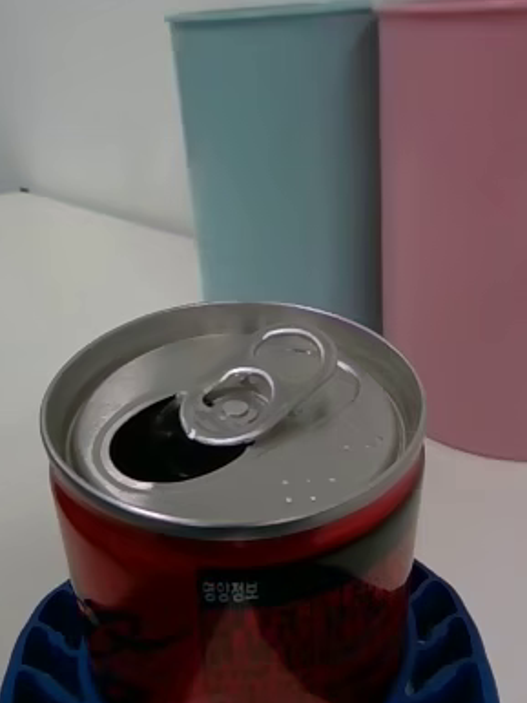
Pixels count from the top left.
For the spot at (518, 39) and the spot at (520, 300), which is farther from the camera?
The spot at (520, 300).
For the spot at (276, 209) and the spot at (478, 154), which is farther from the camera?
The spot at (276, 209).
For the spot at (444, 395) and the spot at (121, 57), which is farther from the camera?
The spot at (121, 57).
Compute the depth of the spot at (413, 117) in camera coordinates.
Roughly 34cm.
